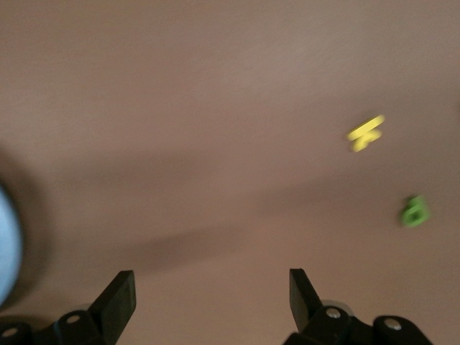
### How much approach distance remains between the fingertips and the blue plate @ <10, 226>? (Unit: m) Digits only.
0.086

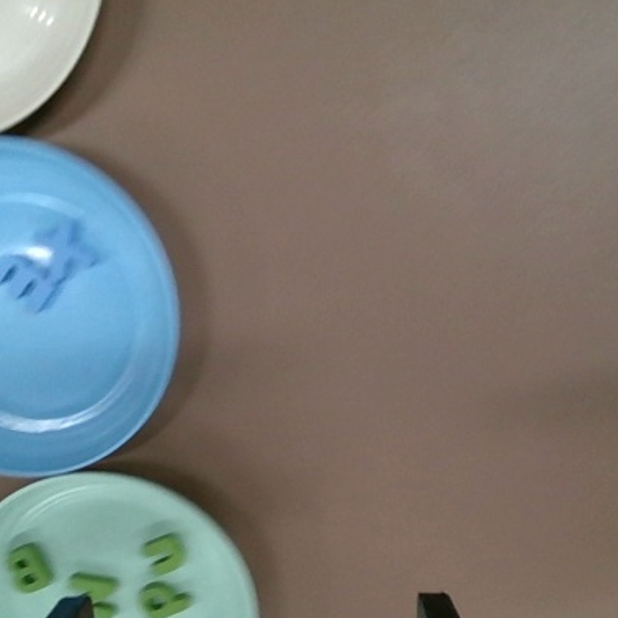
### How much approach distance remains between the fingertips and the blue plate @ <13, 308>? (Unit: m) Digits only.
0.237

